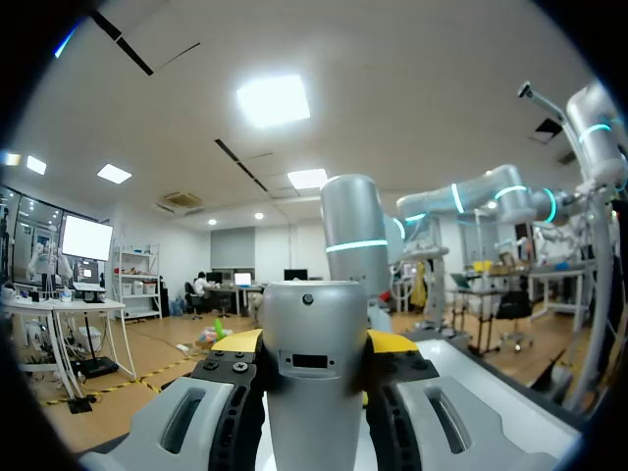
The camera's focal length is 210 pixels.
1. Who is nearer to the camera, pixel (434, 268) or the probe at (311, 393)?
The probe at (311, 393)
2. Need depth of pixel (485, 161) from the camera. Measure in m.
~2.50 metres
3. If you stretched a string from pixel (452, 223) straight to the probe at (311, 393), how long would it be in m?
~5.25 metres
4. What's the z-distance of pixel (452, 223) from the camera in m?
~4.20 metres
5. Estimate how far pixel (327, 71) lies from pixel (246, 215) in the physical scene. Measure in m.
~3.95 metres
